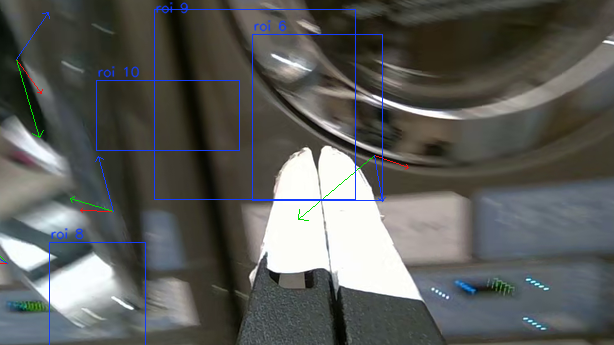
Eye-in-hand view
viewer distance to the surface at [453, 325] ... 560 millimetres
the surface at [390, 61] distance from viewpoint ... 446 millimetres
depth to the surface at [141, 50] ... 520 millimetres
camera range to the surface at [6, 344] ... 684 millimetres
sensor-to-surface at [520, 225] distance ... 499 millimetres
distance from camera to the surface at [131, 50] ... 519 millimetres
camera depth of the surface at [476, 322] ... 553 millimetres
